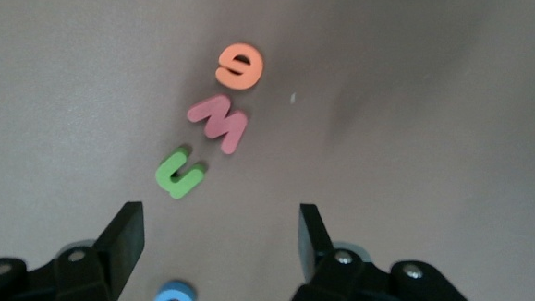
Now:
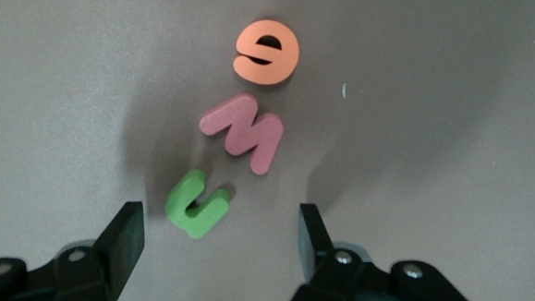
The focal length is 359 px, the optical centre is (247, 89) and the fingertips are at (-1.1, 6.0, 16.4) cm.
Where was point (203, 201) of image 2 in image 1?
[184, 171]
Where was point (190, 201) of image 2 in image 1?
[174, 170]
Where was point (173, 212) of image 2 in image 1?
[161, 178]
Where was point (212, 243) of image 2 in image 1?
[188, 203]
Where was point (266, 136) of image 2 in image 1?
[235, 126]
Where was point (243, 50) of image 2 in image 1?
[223, 63]
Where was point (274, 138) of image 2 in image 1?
[240, 128]
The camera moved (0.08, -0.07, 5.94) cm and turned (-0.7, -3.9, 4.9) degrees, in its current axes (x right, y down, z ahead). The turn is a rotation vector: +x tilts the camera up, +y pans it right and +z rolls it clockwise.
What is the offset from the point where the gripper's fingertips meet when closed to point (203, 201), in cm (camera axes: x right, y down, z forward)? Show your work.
In image 1: (184, 171)
Lens distortion: small
Without the rotation = (184, 171) rotated by (0.7, 3.9, -4.9) degrees = (216, 170)
Disparity in y = 170 - 201 = -31 px
Pixels from centre = 170 - 89 = 81 px
Depth = (focal length * move down - pixels from centre * move ahead) / disparity = (359 * (-0.07) - 81 * 5.94) / (-31) = (-25.13 - 481.14) / (-31) = -506.27 / (-31) = 16.3 cm
Right of the camera = (x - centre x) * depth / focal length = (203 - 247) * 16.3 / 359 = -2.0 cm
Down from the camera = (y - centre y) * depth / focal length = (201 - 89) * 16.3 / 359 = 5.1 cm
Offset = (right, down, depth) - fingertips = (-2.0, 5.1, 16.3) - (-1.1, 6.0, 16.4) = (-0.9, -0.9, -0.1) cm
Between the fingers? yes
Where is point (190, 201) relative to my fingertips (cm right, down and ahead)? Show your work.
In image 1: (174, 170)
Lens distortion: small
Without the rotation = (174, 170) rotated by (0.7, 3.9, -4.9) degrees = (206, 169)
Disparity in y = 169 - 201 = -32 px
Pixels from centre = 169 - 89 = 80 px
Depth = (focal length * move down - pixels from centre * move ahead) / disparity = (359 * (-0.07) - 80 * 5.94) / (-32) = (-25.13 - 475.2) / (-32) = -500.33 / (-32) = 15.6 cm
Right of the camera = (x - centre x) * depth / focal length = (190 - 247) * 15.6 / 359 = -2.5 cm
Down from the camera = (y - centre y) * depth / focal length = (201 - 89) * 15.6 / 359 = 4.9 cm
Offset = (right, down, depth) - fingertips = (-2.5, 4.9, 15.6) - (-1.1, 6.0, 16.4) = (-1.4, -1.1, -0.8) cm
Between the fingers? maybe
